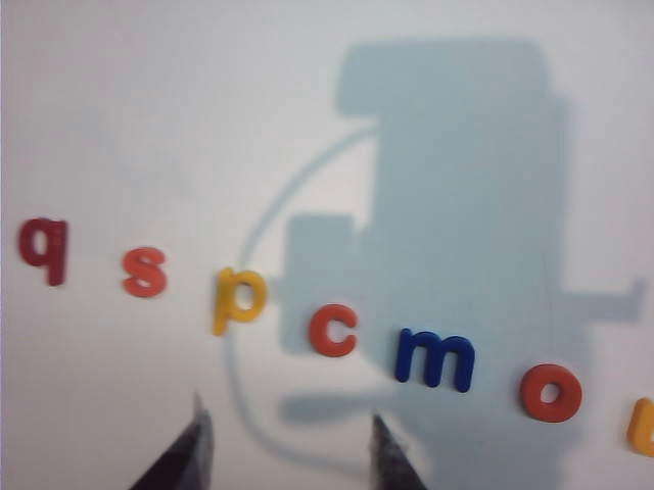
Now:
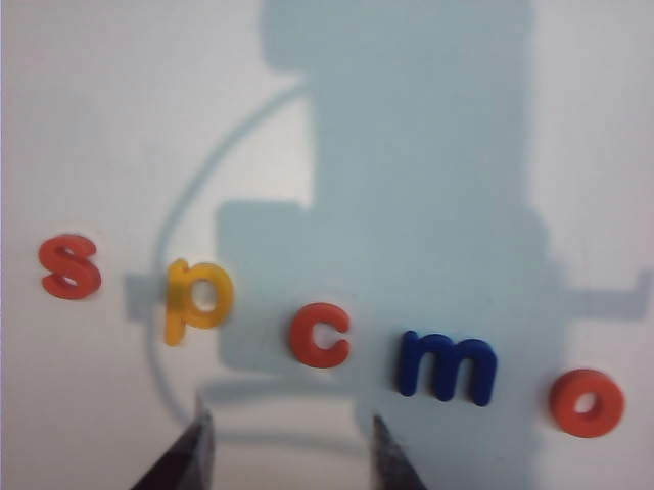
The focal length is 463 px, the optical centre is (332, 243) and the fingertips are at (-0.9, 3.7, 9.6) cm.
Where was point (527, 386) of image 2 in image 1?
[502, 377]
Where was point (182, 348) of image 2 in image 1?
[224, 339]
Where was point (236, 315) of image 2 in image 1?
[268, 313]
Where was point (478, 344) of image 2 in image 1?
[460, 340]
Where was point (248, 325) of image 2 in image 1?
[277, 321]
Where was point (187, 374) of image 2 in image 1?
[226, 361]
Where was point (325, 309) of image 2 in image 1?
[338, 309]
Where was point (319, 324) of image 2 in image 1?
[333, 322]
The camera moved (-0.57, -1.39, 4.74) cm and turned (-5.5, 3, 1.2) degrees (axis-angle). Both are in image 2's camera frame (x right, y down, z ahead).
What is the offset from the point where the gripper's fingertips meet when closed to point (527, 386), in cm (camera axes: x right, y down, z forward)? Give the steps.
In image 1: (502, 377)
Lens distortion: small
Corrected for the turn = (502, 377) rotated by (5.5, -3, -1.2) degrees = (474, 325)
Disparity in y = 325 - 386 = -61 px
Pixels from centre = 325 - 243 = 82 px
Depth = (focal length * move down - pixels from centre * move ahead) / disparity = (463 * (-1.39) - 82 * 4.74) / (-61) = (-643.57 - 388.68) / (-61) = -1032.25 / (-61) = 16.9 cm
Right of the camera = (x - centre x) * depth / focal length = (527 - 332) * 16.9 / 463 = 7.1 cm
Down from the camera = (y - centre y) * depth / focal length = (386 - 243) * 16.9 / 463 = 5.2 cm
From the fingertips = (right, down, depth) - fingertips = (7.1, 5.2, 16.9) - (-0.9, 3.7, 9.6) = (8.0, 1.5, 7.3) cm
Between the fingers? no
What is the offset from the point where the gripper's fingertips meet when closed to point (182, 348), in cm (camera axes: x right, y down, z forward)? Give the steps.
In image 1: (224, 339)
Lens distortion: small
Corrected for the turn = (224, 339) rotated by (5.5, -3, -1.2) degrees = (202, 297)
Disparity in y = 297 - 348 = -51 px
Pixels from centre = 297 - 243 = 54 px
Depth = (focal length * move down - pixels from centre * move ahead) / disparity = (463 * (-1.39) - 54 * 4.74) / (-51) = (-643.57 - 255.96) / (-51) = -899.53 / (-51) = 17.6 cm
Right of the camera = (x - centre x) * depth / focal length = (182 - 332) * 17.6 / 463 = -5.7 cm
Down from the camera = (y - centre y) * depth / focal length = (348 - 243) * 17.6 / 463 = 4.0 cm
From the fingertips = (right, down, depth) - fingertips = (-5.7, 4.0, 17.6) - (-0.9, 3.7, 9.6) = (-4.8, 0.3, 8.0) cm
Between the fingers? no
